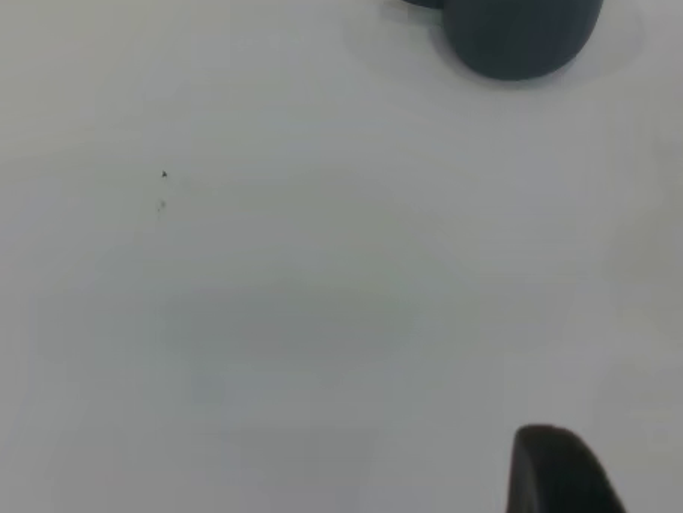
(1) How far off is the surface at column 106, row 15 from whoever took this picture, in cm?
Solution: 61.0 cm.
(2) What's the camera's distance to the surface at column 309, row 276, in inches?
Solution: 20.6 in.
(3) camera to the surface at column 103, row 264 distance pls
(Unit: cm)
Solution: 52.4 cm.
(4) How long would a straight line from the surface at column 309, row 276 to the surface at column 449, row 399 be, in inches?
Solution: 4.1 in.
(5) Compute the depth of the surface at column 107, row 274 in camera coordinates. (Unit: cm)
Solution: 52.1 cm.
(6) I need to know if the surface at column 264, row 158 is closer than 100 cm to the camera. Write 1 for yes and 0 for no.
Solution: 1
